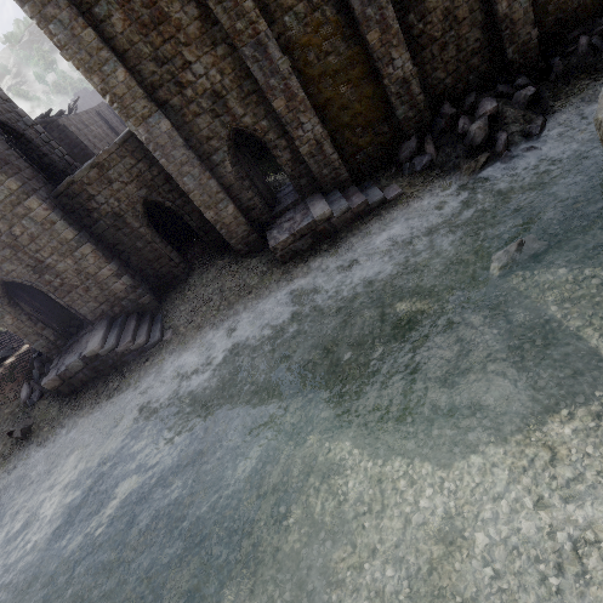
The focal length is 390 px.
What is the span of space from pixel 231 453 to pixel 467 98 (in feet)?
54.3

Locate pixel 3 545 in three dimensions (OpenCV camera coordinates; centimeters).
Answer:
(-1099, 907, 1480)

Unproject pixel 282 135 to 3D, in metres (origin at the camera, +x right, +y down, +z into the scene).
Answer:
(-0.74, -6.94, 16.68)

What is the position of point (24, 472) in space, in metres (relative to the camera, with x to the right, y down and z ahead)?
(-11.56, 7.24, 16.86)

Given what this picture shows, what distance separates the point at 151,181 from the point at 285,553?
1551cm

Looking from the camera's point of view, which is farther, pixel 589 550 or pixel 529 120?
pixel 529 120

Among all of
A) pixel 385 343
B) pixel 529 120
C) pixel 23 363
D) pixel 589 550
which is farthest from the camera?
pixel 23 363

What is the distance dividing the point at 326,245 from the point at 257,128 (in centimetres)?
555

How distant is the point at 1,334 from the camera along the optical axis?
100.0 feet

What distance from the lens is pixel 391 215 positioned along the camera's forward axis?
15.9 m

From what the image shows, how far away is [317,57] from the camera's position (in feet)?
50.5

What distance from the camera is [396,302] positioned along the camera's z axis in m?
12.9

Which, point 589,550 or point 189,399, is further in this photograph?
point 189,399

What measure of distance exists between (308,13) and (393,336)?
479 inches

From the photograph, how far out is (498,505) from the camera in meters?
7.38

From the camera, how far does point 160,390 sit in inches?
636

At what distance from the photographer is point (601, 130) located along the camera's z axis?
9.78m

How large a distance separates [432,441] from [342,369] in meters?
3.78

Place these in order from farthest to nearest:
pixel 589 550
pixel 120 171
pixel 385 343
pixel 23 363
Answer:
pixel 23 363
pixel 120 171
pixel 385 343
pixel 589 550

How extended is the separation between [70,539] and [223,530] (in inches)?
258

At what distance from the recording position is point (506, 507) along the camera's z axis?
284 inches

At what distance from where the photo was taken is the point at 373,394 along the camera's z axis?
1092 cm

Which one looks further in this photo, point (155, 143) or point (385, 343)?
point (155, 143)
